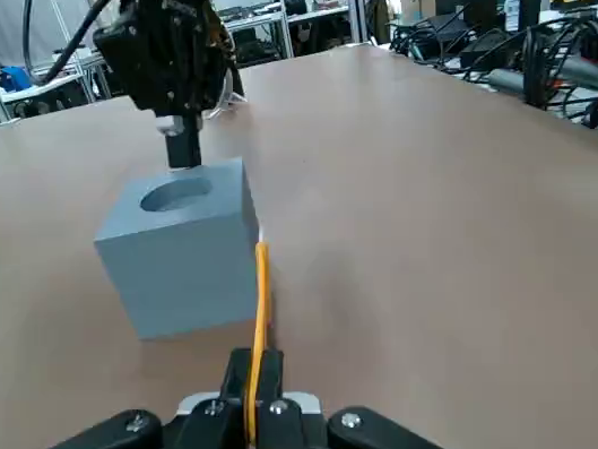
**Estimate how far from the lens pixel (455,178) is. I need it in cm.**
42.1 centimeters

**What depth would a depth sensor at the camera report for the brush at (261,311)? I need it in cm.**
18.4 centimeters

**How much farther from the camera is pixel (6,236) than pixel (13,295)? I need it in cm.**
12.1 centimeters

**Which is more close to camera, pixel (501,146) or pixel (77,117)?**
pixel (501,146)

